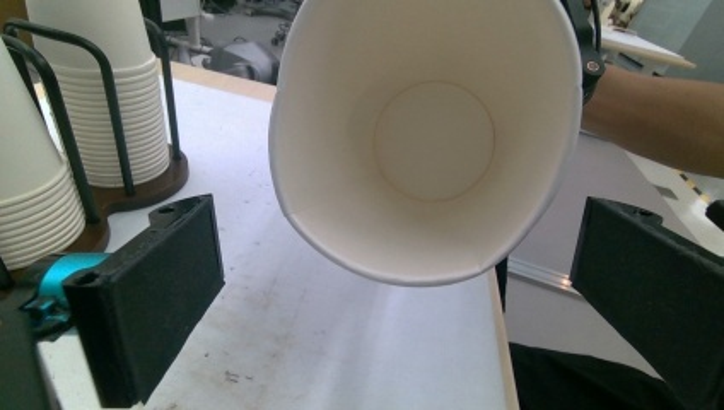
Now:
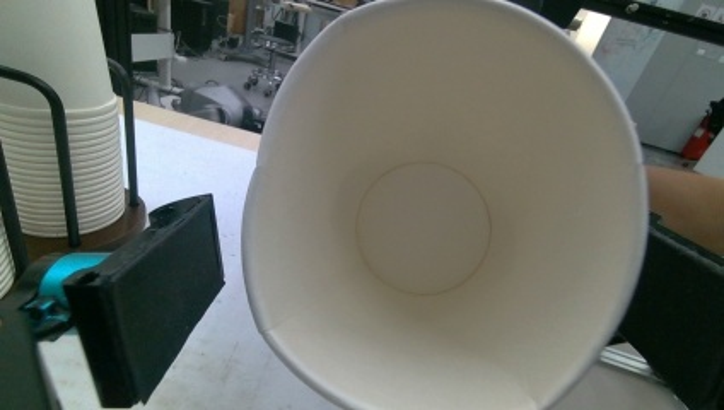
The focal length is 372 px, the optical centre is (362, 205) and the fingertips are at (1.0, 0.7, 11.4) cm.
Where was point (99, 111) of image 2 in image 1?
[141, 70]
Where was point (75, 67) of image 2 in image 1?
[117, 28]
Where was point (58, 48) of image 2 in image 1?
[101, 10]
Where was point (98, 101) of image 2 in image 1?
[138, 60]
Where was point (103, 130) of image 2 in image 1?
[146, 88]
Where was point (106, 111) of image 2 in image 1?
[147, 70]
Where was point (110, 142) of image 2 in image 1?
[152, 99]
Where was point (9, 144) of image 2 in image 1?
[68, 103]
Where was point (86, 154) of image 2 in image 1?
[132, 111]
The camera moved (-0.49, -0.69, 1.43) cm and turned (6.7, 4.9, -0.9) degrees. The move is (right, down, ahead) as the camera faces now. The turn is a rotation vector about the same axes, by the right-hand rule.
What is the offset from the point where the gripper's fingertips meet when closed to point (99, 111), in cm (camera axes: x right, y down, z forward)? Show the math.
Same point in image 1: (141, 70)
Lens distortion: small
With the camera's turn undone = (141, 70) rotated by (-6.7, -4.9, 0.9) degrees = (107, 108)
Shift in x = 107 - 99 = 8 px, too small to triangulate
Depth by eye ≈ 25.2 cm
Right of the camera ≈ -18.0 cm
Down from the camera ≈ -6.4 cm
From the fingertips = (right, down, depth) - fingertips = (-18.0, -6.4, 25.2) - (1.0, 0.7, 11.4) = (-19.0, -7.1, 13.8) cm
Would the fingertips close on that exact spot? no
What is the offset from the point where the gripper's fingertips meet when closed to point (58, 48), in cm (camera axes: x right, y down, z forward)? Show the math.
Same point in image 1: (101, 10)
Lens distortion: small, but there's too little parallax to triangulate reliably
Depth by eye ≈ 22.2 cm
Right of the camera ≈ -18.3 cm
Down from the camera ≈ -9.4 cm
From the fingertips = (right, down, depth) - fingertips = (-18.3, -9.4, 22.2) - (1.0, 0.7, 11.4) = (-19.3, -10.1, 10.8) cm
Would the fingertips close on that exact spot? no
